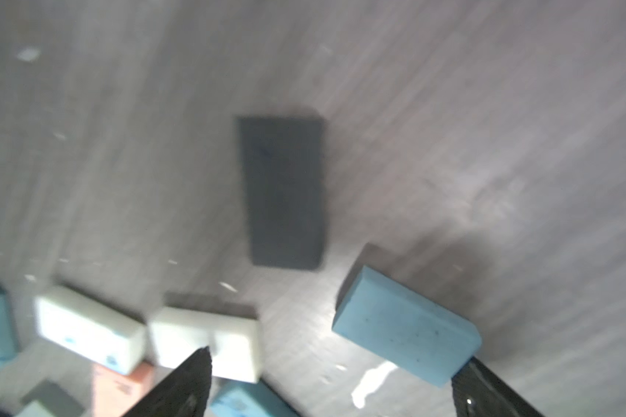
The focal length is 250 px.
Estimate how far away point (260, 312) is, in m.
0.101
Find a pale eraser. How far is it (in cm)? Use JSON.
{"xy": [117, 391], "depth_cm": 12.4}
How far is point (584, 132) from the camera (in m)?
0.063
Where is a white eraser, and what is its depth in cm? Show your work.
Location: (78, 323)
Opposite edges: (77, 352), (101, 304)
Apparent size = √((101 - 77)² + (352 - 304)²) = 54 px
True size ≈ 2.5 cm
Distance = focal length × true size / apparent size = 250 × 2.5 / 54 = 11.6 cm
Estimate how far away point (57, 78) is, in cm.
8.2
